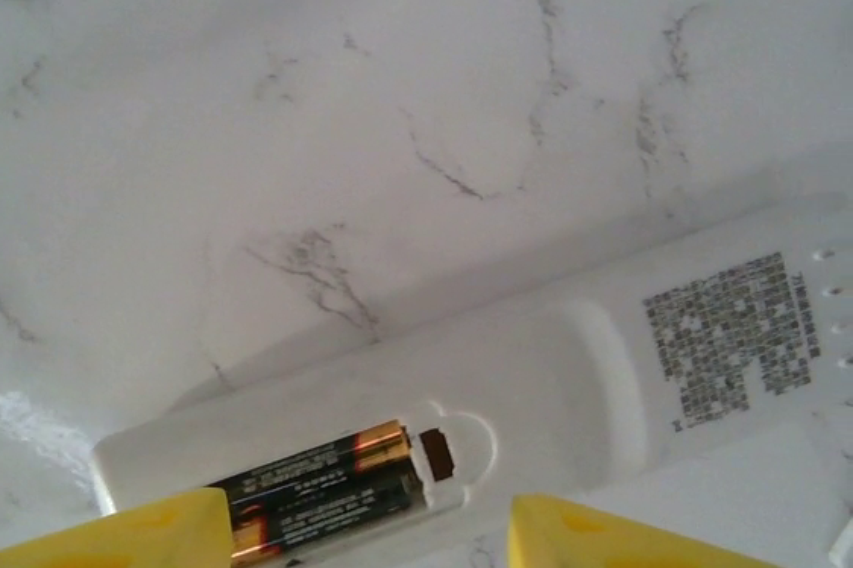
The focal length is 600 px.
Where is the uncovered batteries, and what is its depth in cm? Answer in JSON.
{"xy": [322, 483], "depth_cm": 12.6}
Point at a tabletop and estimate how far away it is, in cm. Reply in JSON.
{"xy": [22, 422], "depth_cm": 13.9}
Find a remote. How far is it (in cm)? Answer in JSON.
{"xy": [565, 377], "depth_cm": 12.9}
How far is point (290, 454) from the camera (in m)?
0.13
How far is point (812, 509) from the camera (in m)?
0.16
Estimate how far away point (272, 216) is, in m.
0.14
